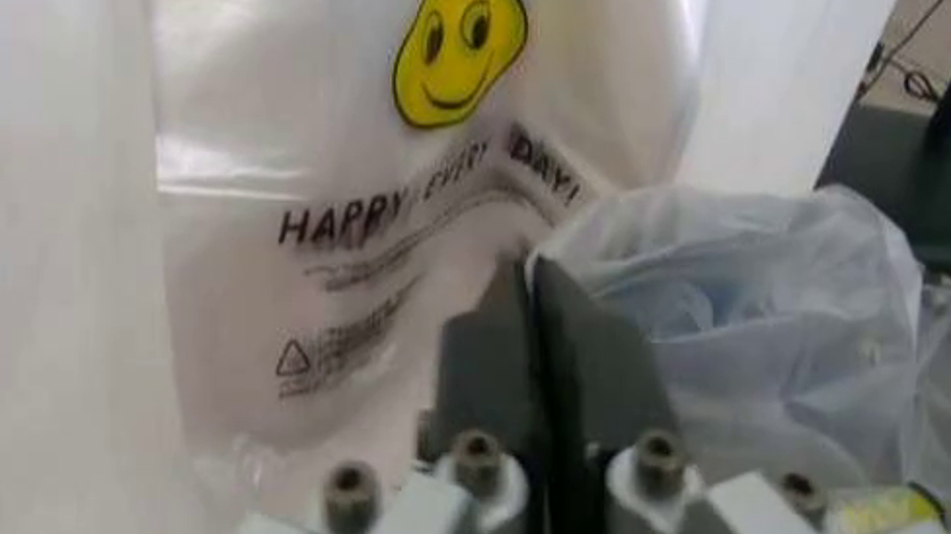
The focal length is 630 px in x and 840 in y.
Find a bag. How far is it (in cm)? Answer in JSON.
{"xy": [425, 34], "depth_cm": 31.1}
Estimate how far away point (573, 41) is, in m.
0.350
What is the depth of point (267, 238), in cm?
30.0
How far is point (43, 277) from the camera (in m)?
0.304
